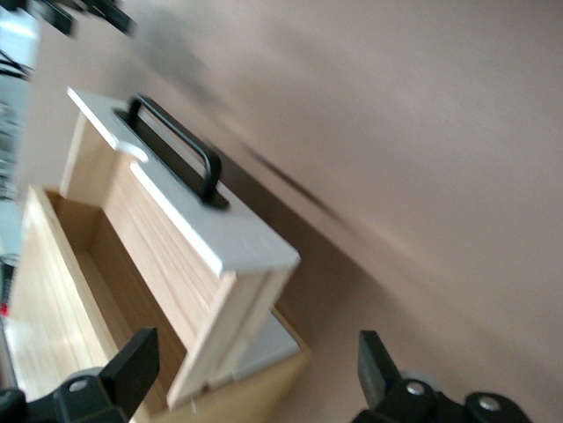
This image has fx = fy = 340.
Q: Measure the surface at (340, 246) to the surface at (162, 267), straight line. Round it. Say it as you would aloud.
A: Twenty centimetres.
Q: distance from camera to the surface at (402, 181)? Round it. Say it as you would aloud.
A: Thirty-two centimetres.
Q: depth of the surface at (340, 246)
Round it. Say it as you would aloud.
A: Thirty-seven centimetres.
Q: Along the viewing direction, how far away is the surface at (468, 70)? Round it. Say it as you would aloud.
A: Twenty-nine centimetres.
Q: How far from the camera would you say the surface at (407, 176) is? Round it. Say it as you would aloud.
A: Thirty-two centimetres.
Q: What's the depth to the surface at (227, 358)? Round it. Say it as you would aloud.
A: Twenty-nine centimetres.
Q: Determine whether the surface at (162, 267) is located at a distance greater than 90 centimetres from the camera.
A: No.
